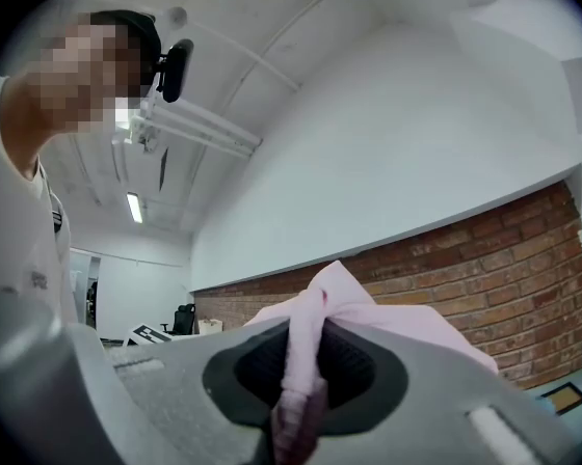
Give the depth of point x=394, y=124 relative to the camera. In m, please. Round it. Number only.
0.50

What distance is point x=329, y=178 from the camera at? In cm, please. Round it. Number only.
73

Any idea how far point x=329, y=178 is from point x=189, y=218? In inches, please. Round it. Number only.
150

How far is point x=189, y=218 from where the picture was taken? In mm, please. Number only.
3487

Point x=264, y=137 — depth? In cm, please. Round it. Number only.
154

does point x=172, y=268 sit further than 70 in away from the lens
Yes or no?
yes

